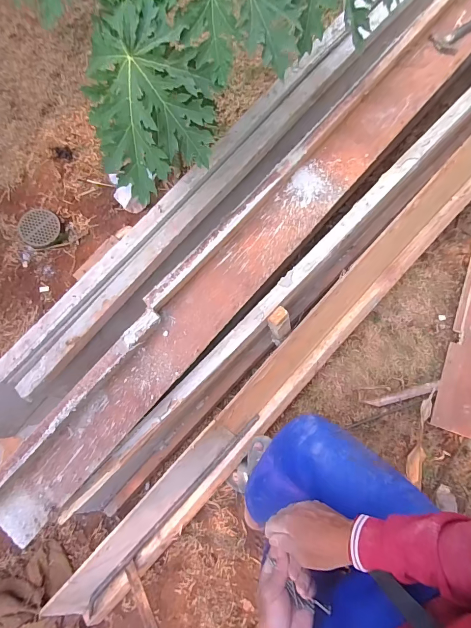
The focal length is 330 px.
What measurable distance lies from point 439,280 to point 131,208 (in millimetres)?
1399

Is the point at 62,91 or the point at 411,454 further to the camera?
the point at 62,91

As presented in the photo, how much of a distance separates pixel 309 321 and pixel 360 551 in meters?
0.81

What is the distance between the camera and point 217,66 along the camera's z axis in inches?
26.65

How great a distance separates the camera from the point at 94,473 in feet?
2.93

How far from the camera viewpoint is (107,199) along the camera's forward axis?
4.958ft

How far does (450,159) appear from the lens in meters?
1.25

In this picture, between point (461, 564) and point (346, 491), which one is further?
point (346, 491)

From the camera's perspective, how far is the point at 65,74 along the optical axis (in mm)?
1582

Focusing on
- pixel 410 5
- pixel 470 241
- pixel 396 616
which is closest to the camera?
pixel 396 616

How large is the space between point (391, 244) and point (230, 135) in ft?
2.27

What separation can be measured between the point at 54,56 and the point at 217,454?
1.95 m

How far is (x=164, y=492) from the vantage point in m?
1.02

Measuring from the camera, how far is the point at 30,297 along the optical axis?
1370mm

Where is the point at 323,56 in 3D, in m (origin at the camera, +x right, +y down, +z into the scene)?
(0.297, -0.872, 1.181)

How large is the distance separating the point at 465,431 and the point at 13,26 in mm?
2664

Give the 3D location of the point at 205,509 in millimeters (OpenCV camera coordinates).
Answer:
(-112, 712, 1152)

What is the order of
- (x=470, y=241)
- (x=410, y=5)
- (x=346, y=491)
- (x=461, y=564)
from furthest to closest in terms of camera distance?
(x=470, y=241) > (x=410, y=5) > (x=346, y=491) > (x=461, y=564)

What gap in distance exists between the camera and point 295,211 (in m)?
1.03

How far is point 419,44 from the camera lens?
1145 mm

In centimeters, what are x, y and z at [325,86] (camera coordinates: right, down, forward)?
(30.5, -77.9, 118.8)

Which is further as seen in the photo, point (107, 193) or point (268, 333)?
point (107, 193)

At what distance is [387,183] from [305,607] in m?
1.11
